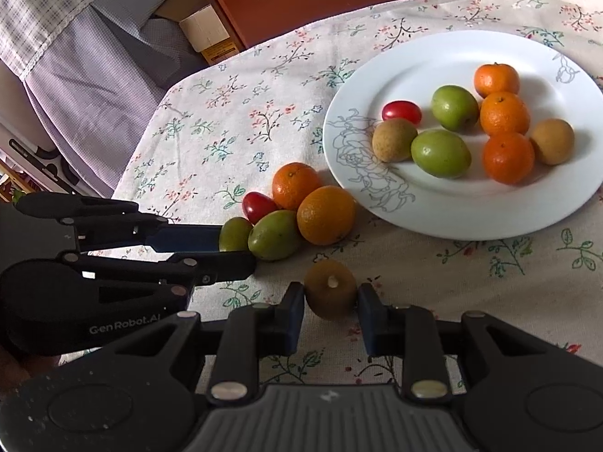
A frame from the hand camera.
Which side of the brown fruit at pixel (552, 137) needs a block so the orange at pixel (327, 214) can't slide sideways into it, left or right, from the camera's view?
left

Which of the brown kiwi at pixel (329, 284) or the brown fruit at pixel (552, 137) leaves more empty space between itself and the top of the image?
the brown kiwi

Imagine wiping the image blank with a sideways stroke beginning at the left border. Does the brown fruit at pixel (552, 137) vanish ahead of the centre point?
no

